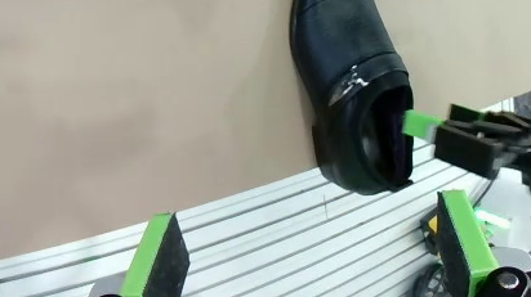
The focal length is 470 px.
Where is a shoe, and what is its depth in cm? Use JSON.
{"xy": [351, 75], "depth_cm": 44.3}
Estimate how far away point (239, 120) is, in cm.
45.2
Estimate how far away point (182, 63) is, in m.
0.418
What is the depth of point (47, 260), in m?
0.467
